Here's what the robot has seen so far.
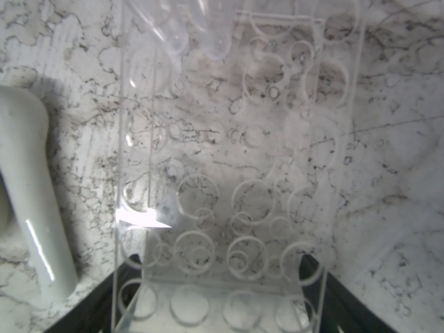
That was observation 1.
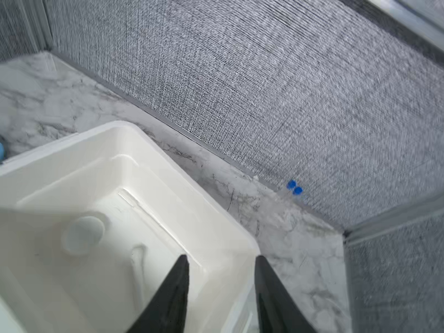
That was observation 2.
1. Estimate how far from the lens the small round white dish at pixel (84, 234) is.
About 36.5 centimeters
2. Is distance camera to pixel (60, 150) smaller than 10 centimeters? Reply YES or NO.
NO
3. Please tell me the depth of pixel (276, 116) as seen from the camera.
About 51.4 centimeters
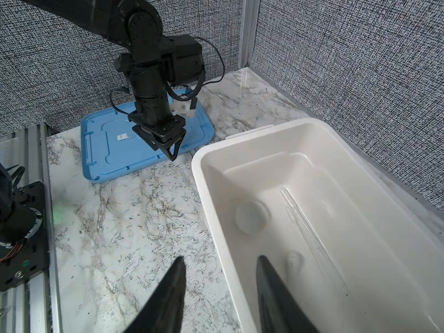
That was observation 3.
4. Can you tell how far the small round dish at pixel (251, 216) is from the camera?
About 40.1 centimeters
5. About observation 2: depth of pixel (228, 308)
About 24.6 centimeters
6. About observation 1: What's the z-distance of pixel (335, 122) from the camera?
About 9.1 centimeters
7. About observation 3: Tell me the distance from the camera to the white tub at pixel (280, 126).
About 30.4 centimeters
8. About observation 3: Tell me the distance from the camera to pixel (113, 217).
About 39.5 centimeters
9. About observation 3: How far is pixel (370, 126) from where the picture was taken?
About 49.6 centimeters
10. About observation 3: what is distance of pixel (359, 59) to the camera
About 45.7 centimeters
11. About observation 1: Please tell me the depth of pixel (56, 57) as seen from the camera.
About 9.0 centimeters
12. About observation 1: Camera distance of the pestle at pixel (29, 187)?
About 8.4 centimeters
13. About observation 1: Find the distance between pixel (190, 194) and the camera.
About 9.7 centimeters
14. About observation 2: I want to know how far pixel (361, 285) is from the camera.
About 56.7 centimeters
